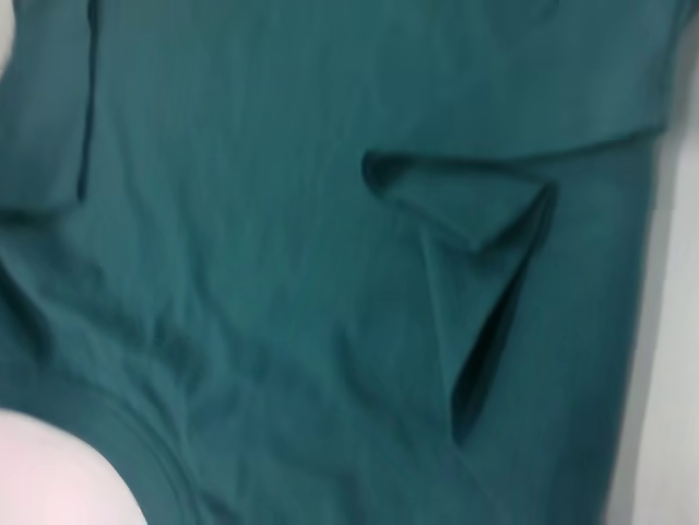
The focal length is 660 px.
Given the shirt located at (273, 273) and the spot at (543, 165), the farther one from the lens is the shirt located at (273, 273).
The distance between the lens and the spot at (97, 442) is 35 cm.
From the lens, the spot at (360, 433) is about 26 cm away.
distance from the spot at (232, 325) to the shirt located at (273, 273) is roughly 3 cm
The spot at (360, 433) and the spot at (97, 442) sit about 17 cm from each other.
